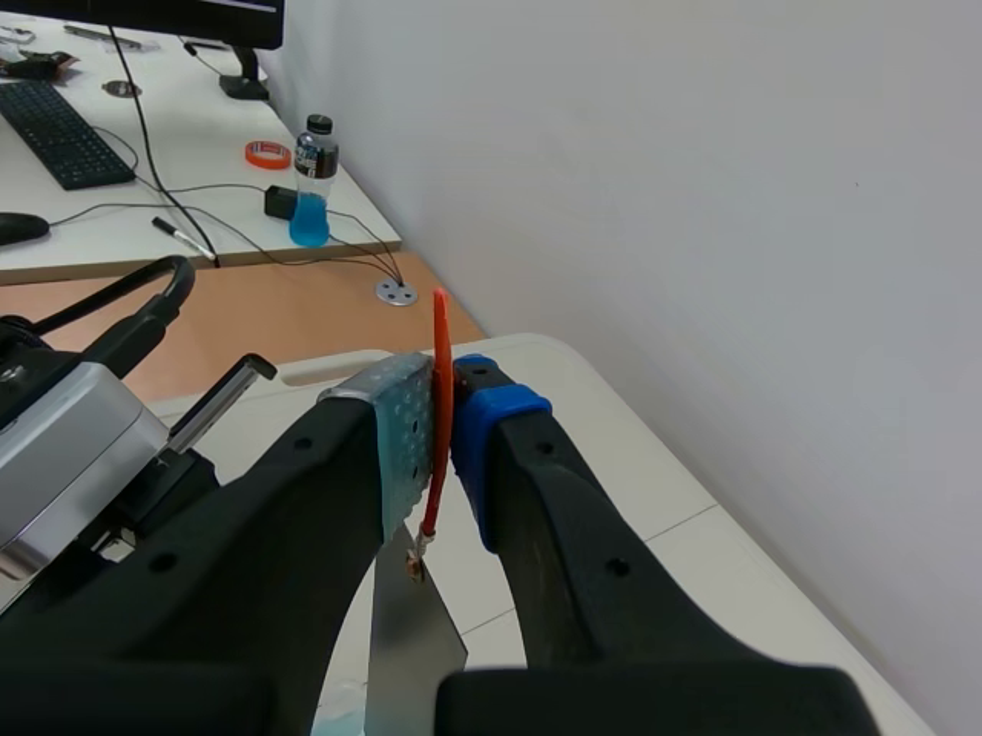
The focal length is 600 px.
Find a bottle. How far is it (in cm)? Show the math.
Location: (315, 160)
Endpoints: (311, 246), (319, 115)
Apparent size = sqrt((319 - 311)^2 + (246 - 115)^2) = 131 px
Real size: about 22.8 cm
Distance = focal length * real size / apparent size = 600 * 22.8 / 131 = 104.4 cm
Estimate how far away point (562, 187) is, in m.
0.820
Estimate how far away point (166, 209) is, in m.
1.029
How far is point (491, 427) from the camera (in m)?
0.103
